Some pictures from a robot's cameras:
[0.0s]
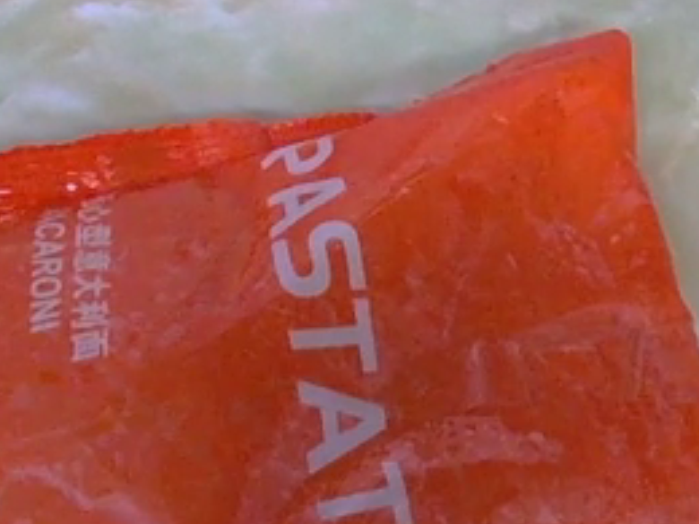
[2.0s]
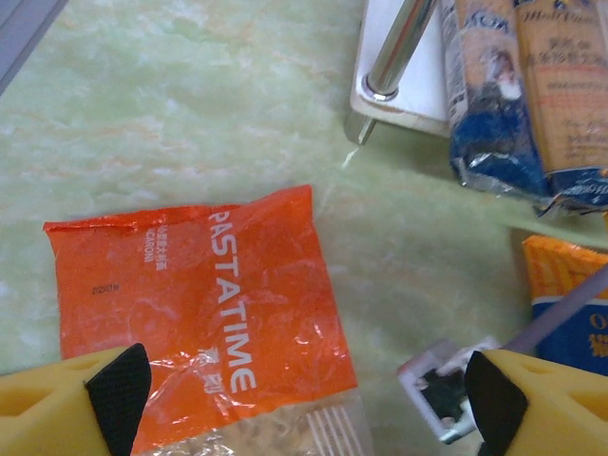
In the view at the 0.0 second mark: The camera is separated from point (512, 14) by 25.7 centimeters.
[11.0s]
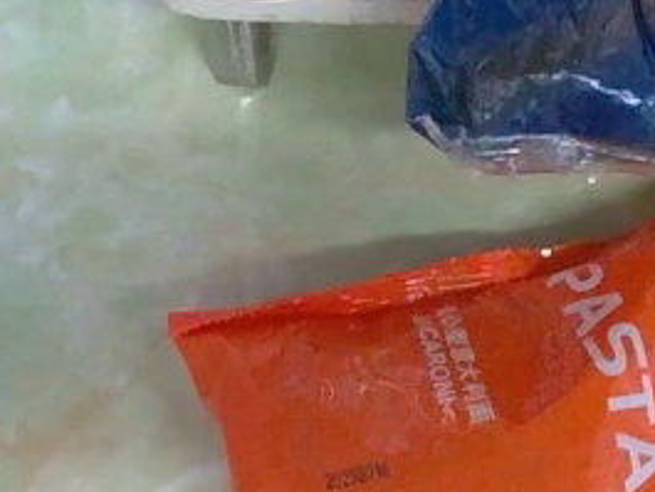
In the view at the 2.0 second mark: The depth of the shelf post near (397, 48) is 26.0 centimeters.
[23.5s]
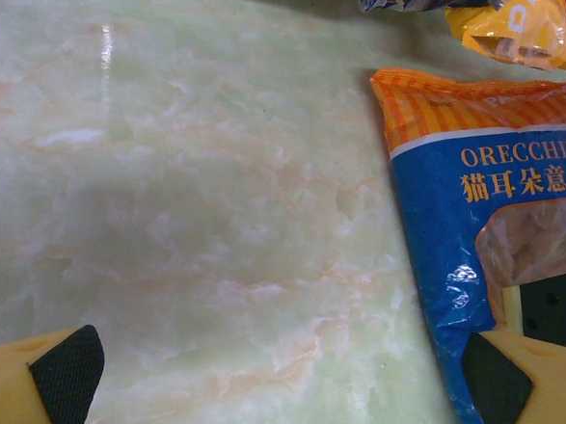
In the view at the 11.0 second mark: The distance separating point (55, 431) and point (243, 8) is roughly 13.1 centimeters.
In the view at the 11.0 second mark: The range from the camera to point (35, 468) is 28.4 centimeters.
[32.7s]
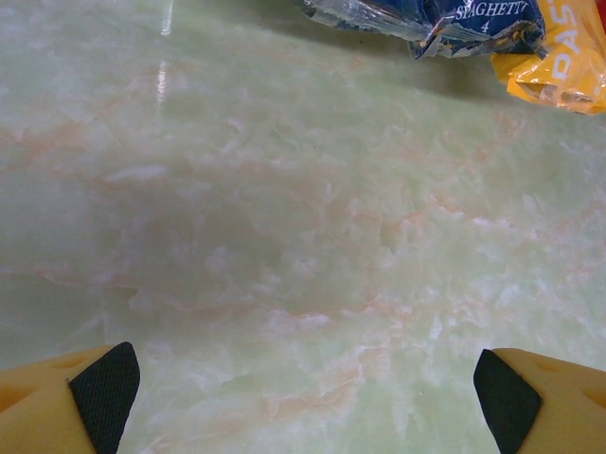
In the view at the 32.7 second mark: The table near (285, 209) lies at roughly 22.1 centimeters from the camera.
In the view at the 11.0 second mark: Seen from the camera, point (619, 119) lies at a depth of 22.6 centimeters.
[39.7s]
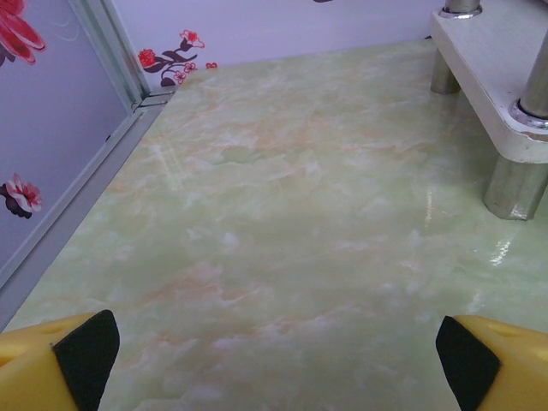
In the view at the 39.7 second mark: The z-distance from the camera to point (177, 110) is 38.6 centimeters.
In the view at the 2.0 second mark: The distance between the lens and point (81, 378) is 7.1 centimeters.
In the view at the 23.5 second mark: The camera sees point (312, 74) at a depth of 25.5 centimeters.
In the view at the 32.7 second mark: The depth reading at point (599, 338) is 28.5 centimeters.
